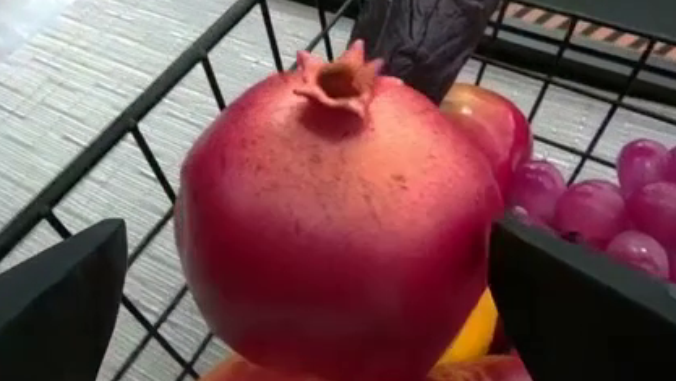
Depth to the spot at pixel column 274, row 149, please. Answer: The camera is 10.7 centimetres from the spot at pixel column 274, row 149.
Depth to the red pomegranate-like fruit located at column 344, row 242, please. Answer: The camera is 10.2 centimetres from the red pomegranate-like fruit located at column 344, row 242.
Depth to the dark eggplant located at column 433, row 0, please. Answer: The camera is 17.2 centimetres from the dark eggplant located at column 433, row 0.
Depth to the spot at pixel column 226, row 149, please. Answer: The camera is 10.9 centimetres from the spot at pixel column 226, row 149.
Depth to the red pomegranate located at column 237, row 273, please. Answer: The camera is 10.7 centimetres from the red pomegranate located at column 237, row 273.
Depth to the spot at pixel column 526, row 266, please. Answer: The camera is 10.1 centimetres from the spot at pixel column 526, row 266.
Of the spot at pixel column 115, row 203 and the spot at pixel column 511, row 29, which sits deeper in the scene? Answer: Looks like the spot at pixel column 511, row 29.
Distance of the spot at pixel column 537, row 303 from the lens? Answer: I'd say 9.8 centimetres.
